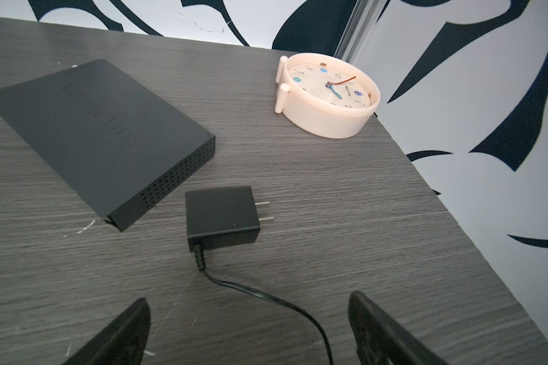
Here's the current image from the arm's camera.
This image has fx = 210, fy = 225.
Along the approach axis, how far is the plug at pixel x=223, y=219 ahead of the jaws?
5.0 centimeters
Test item: indicate whether the plug at pixel x=223, y=219 is located left or right of the gripper.
Left
